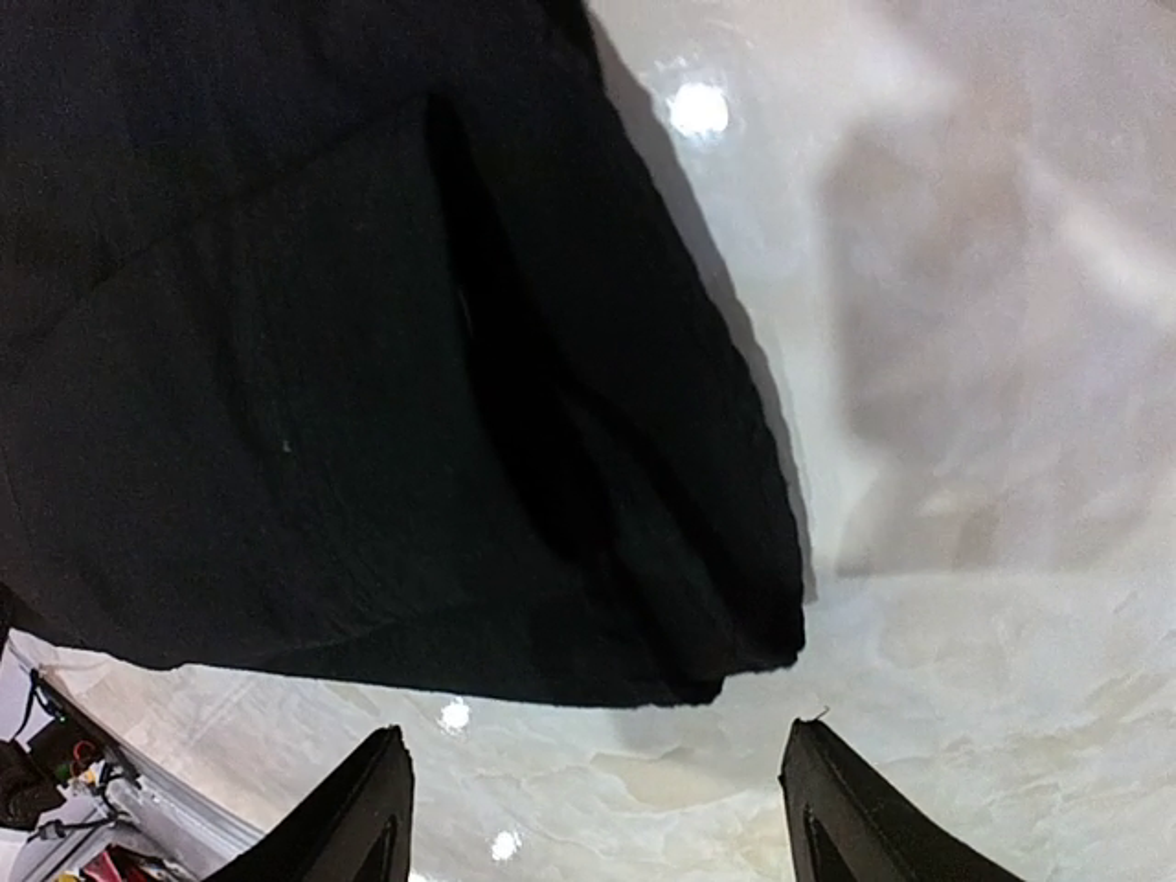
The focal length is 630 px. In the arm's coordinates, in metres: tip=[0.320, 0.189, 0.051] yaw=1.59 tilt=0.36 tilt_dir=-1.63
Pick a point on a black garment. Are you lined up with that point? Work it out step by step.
Black garment: pixel (283, 193)
Where the gripper would land: (647, 654)
Offset right in the picture ≈ -0.077 m
Offset up in the picture ≈ 0.089 m
Picture right, in the arm's axes = (cos(yaw), sin(yaw)) = (cos(1.59), sin(1.59)) = (-0.019, 1.000)
Picture up, in the arm's axes = (-sin(yaw), cos(yaw)) = (-1.000, -0.019)
Move = offset right × picture right + offset up × picture up = -0.077 × (-0.019, 1.000) + 0.089 × (-1.000, -0.019) = (-0.088, -0.079) m
New position = tip + move = (0.320, 0.189) + (-0.088, -0.079) = (0.232, 0.110) m
Length of the move = √((-0.088)² + (-0.079)²) = 0.118 m
Lined up (within 0.02 m)? 0.118 ≥ 0.02, so no
